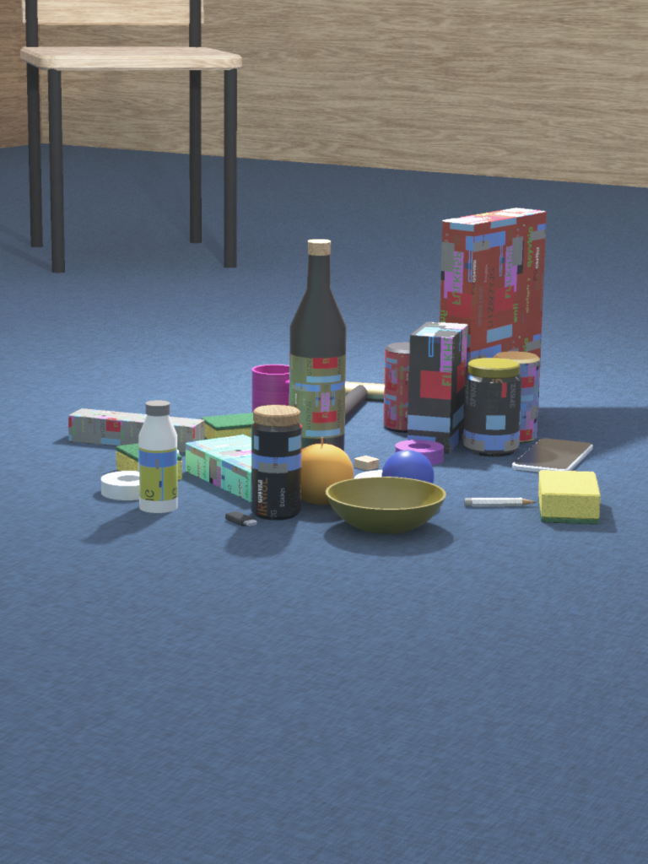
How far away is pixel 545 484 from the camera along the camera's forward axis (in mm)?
2347

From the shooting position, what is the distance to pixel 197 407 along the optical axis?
288.5cm

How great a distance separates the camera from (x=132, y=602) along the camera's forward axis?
2012 mm

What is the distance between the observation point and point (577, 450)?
2.630 m

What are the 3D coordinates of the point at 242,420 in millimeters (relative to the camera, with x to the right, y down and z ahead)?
(-116, -16, 2695)

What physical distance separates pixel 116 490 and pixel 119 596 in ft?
1.235

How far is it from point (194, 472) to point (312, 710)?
32.19 inches

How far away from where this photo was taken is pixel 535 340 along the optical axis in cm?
284.3

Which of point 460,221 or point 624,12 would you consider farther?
point 624,12

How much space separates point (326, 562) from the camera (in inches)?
84.88

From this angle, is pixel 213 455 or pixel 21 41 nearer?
pixel 213 455

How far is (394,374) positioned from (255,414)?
479mm

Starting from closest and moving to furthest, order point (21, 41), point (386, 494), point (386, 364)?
point (386, 494) < point (386, 364) < point (21, 41)

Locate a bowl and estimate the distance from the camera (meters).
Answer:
(386, 497), 2.347 meters

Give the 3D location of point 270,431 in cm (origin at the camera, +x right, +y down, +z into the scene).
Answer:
(-6.4, -0.1, 228.2)

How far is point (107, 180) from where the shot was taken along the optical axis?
5.796m

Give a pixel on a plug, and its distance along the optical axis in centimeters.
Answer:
(240, 519), 228.7 centimeters

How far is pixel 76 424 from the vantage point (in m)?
2.665

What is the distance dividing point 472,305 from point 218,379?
0.553 m
